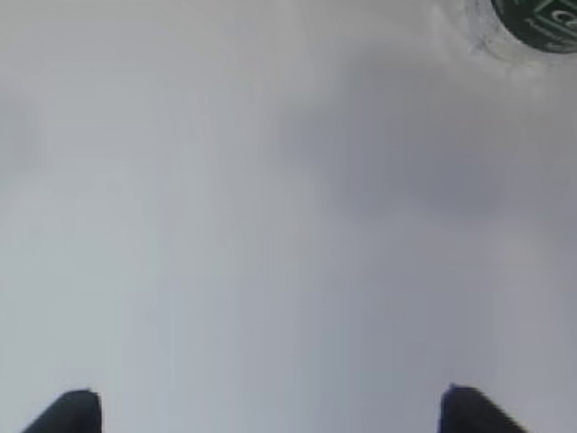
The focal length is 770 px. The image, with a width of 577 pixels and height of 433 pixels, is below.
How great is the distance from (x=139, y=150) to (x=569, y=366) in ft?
0.65

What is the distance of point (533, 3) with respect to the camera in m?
0.28

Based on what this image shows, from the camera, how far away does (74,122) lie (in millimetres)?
303

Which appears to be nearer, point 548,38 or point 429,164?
point 548,38

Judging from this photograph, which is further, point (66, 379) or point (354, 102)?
point (354, 102)

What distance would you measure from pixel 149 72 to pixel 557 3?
6.00 inches

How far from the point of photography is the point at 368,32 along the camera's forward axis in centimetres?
32.3

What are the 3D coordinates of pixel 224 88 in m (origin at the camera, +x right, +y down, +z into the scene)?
(-0.026, -0.052, 0.312)

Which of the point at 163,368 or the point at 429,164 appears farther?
the point at 429,164

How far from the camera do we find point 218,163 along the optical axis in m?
0.31

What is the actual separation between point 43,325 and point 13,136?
75 millimetres

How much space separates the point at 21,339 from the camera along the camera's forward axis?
294 millimetres

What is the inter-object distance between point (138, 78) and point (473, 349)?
6.91 inches

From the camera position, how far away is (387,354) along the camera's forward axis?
31.5cm

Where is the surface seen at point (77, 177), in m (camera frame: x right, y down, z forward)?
(-0.083, -0.015, 0.301)

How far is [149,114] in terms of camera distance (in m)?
0.31

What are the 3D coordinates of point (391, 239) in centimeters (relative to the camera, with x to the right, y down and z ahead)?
(4.2, 1.0, 31.9)

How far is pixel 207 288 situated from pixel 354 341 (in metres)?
0.06

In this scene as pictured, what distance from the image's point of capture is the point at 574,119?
334 mm

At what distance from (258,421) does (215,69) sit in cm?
14.3

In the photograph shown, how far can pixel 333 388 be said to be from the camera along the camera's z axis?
1.020 ft
